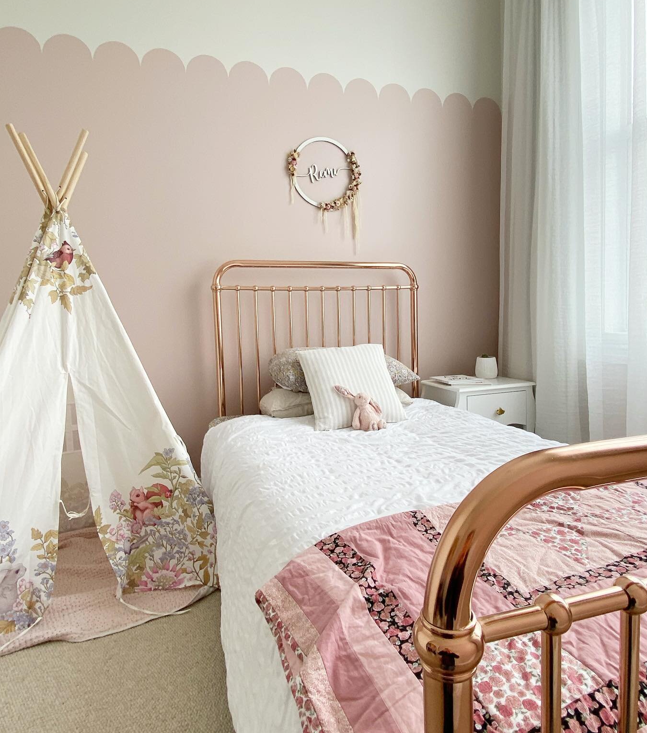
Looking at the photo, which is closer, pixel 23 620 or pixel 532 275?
pixel 23 620

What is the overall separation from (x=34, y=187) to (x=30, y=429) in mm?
1187

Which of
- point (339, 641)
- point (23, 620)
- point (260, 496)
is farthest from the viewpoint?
point (23, 620)

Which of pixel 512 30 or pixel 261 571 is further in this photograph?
pixel 512 30

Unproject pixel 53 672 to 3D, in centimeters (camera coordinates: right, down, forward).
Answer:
(-78, 88, 147)

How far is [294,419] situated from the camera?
7.41 ft

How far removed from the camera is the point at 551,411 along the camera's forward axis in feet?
8.59

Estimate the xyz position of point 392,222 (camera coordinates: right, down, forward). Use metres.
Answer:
(0.39, -0.80, 2.88)

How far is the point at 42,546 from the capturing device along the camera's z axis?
66.5 inches

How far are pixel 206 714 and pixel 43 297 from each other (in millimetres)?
1357

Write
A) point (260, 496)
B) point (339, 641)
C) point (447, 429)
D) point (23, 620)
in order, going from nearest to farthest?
point (339, 641), point (260, 496), point (23, 620), point (447, 429)

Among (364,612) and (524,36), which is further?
(524,36)

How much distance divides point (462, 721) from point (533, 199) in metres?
2.86

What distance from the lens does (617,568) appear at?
2.84ft

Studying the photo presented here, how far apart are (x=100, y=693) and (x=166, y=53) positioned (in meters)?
2.56

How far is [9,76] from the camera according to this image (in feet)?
7.28

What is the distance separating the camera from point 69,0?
227cm

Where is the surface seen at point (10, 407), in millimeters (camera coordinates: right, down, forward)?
(-1000, 132, 1651)

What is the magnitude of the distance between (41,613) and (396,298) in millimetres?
2163

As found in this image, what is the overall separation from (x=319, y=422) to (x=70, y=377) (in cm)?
93

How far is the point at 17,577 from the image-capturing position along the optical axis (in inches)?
64.7

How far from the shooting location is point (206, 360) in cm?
258

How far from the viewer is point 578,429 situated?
2.52 metres
